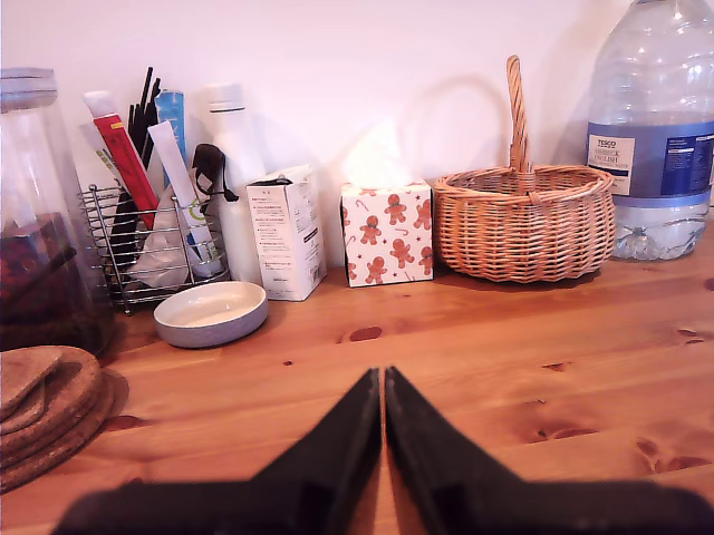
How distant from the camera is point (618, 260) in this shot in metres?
0.757

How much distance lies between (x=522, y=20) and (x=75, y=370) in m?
0.667

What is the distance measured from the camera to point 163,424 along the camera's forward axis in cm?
41.8

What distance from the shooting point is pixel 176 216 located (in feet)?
2.006

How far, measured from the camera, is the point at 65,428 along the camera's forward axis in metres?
0.390

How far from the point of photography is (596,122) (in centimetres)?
68.3

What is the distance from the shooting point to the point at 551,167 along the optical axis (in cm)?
70.0

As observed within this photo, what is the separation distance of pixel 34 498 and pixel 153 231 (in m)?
0.341

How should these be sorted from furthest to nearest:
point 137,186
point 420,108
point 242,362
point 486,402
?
point 420,108
point 137,186
point 242,362
point 486,402

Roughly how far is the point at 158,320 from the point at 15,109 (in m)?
0.233

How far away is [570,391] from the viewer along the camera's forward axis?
44.9 centimetres

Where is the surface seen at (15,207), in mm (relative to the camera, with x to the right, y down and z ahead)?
(-302, -57, 438)

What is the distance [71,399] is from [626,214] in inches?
26.37

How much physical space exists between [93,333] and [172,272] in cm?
13.9

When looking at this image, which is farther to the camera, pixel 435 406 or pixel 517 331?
pixel 517 331

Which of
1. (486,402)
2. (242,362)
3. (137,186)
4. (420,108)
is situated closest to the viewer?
(486,402)

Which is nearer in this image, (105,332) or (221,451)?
(221,451)

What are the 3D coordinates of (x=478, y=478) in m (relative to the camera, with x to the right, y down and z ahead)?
(0.018, 0.032, 0.079)

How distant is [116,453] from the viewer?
1.267 ft

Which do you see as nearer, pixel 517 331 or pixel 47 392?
pixel 47 392

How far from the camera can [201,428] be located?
411 millimetres

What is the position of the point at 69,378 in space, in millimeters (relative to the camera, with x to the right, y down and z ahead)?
(-243, 86, 418)

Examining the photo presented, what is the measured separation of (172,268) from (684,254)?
70.6cm
